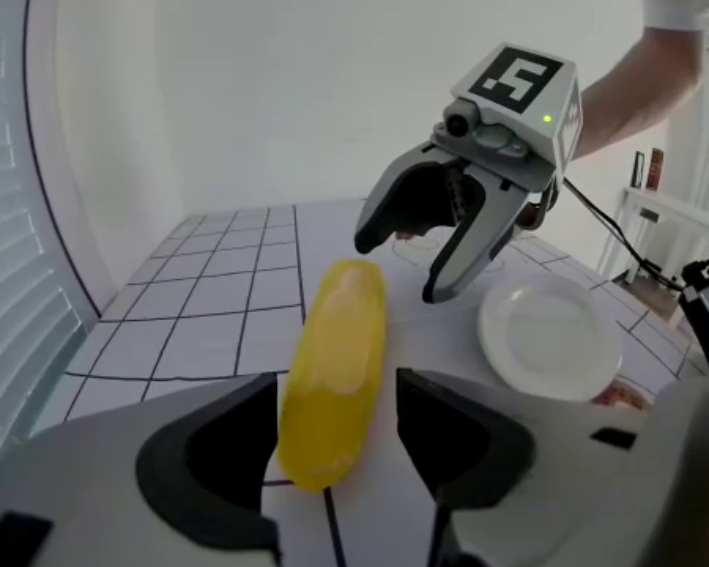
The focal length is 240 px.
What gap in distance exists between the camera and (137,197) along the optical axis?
9.82 inches

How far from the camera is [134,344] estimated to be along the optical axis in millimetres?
153

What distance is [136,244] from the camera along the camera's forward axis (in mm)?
247

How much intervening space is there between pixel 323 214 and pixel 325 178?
100 mm

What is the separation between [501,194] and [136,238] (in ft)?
1.344

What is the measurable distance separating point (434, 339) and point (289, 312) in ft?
0.398

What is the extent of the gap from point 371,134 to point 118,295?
1.601 feet

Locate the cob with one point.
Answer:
[333,367]

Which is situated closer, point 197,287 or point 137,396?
point 137,396

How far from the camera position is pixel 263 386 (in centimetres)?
7.7

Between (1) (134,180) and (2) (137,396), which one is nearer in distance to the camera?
(2) (137,396)

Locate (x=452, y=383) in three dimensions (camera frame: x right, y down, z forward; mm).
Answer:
(34, 35, 78)

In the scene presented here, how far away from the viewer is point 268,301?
0.694 ft

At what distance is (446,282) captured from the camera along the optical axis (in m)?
0.138

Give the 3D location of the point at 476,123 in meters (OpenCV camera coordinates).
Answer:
(0.088, -0.110, 0.137)

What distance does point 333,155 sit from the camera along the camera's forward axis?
42.3cm

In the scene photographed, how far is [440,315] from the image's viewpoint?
0.665 feet

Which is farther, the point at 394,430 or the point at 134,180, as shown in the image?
the point at 134,180
